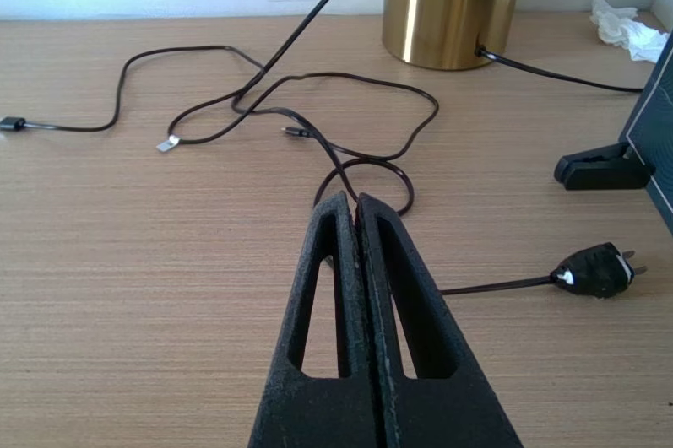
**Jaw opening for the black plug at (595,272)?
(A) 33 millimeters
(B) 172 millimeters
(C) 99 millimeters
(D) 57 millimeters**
A

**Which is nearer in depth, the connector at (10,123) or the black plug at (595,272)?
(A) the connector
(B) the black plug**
B

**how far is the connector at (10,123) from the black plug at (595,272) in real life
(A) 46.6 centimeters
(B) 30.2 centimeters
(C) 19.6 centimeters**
A

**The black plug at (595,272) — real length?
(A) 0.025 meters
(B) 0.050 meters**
B

